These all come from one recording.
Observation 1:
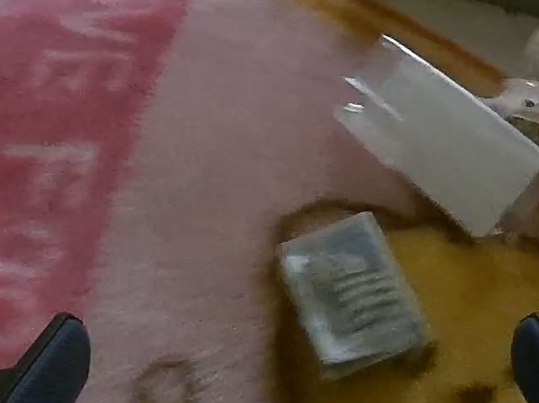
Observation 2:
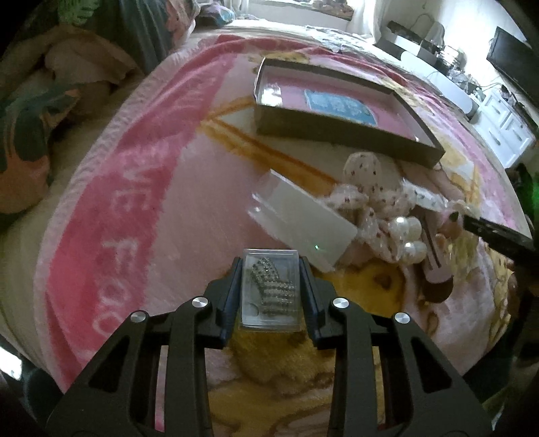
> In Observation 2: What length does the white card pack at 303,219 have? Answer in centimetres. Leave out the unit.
8.2
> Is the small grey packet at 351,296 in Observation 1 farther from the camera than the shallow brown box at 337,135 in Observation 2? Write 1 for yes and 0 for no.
0
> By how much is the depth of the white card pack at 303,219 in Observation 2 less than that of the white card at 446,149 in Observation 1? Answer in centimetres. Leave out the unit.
3.8
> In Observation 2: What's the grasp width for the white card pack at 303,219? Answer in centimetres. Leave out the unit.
4.0
